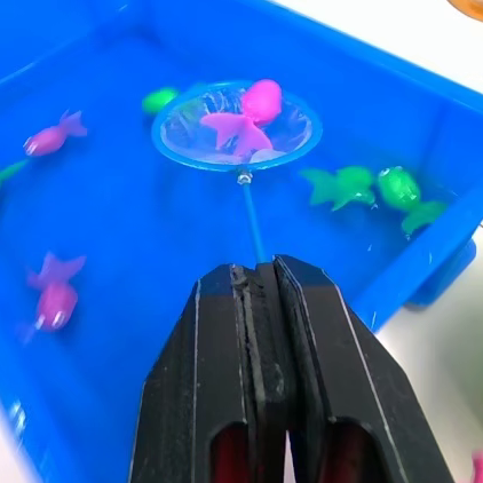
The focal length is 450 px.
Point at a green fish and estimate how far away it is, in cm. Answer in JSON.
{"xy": [346, 187], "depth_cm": 22.2}
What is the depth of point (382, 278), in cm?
14.3
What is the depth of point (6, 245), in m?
0.230
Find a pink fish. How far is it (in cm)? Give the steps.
Pixel: (46, 141)
Edge pixels: (25, 149), (80, 121)
Size in pixels = sqrt((80 - 25)^2 + (149 - 121)^2) = 62 px
Physical size ≈ 3.8 cm
Depth = focal length * physical size / size in pixels = 450 * 3.8 / 62 = 27.6 cm
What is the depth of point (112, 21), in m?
0.317
